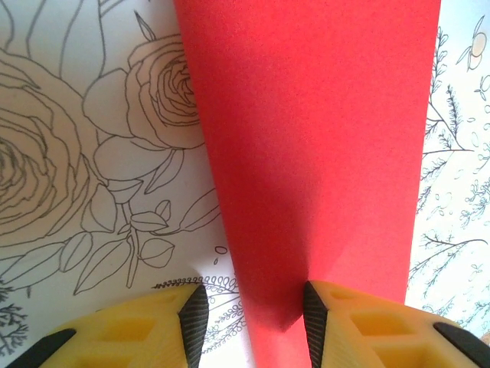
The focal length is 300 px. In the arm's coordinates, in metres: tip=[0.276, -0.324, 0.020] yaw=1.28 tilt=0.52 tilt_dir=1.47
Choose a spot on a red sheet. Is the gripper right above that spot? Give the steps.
Red sheet: pixel (311, 88)
Where the gripper would land: (253, 293)
Gap right in the image ≈ 0.018 m
Gap up in the image ≈ 0.061 m
Image right, in the arm's axes = (cos(yaw), sin(yaw)) = (cos(1.28), sin(1.28)) = (0.287, 0.958)
Image up, in the arm's axes = (-sin(yaw), cos(yaw)) = (-0.958, 0.287)
Move = gap right × image right + gap up × image up = 0.018 × (0.287, 0.958) + 0.061 × (-0.958, 0.287) = (-0.053, 0.035) m
Target = tip + move = (0.276, -0.324) + (-0.053, 0.035) = (0.223, -0.289) m
Distance to move = √((-0.053)² + 0.035²) = 0.064 m
Lined up (within 0.02 m)? 0.064 ≥ 0.02, so no
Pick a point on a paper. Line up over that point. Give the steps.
Paper: pixel (111, 218)
Where the gripper would land: (253, 293)
Gap right in the image ≈ -0.035 m
Gap up in the image ≈ 0.033 m
Image right, in the arm's axes = (cos(yaw), sin(yaw)) = (cos(1.28), sin(1.28)) = (0.287, 0.958)
Image up, in the arm's axes = (-sin(yaw), cos(yaw)) = (-0.958, 0.287)
Move = gap right × image right + gap up × image up = -0.035 × (0.287, 0.958) + 0.033 × (-0.958, 0.287) = (-0.042, -0.024) m
Target = tip + move = (0.276, -0.324) + (-0.042, -0.024) = (0.234, -0.348) m
Distance to move = √((-0.042)² + (-0.024)²) = 0.048 m
Lined up before moving (within 0.02 m)? 0.048 ≥ 0.02, so no
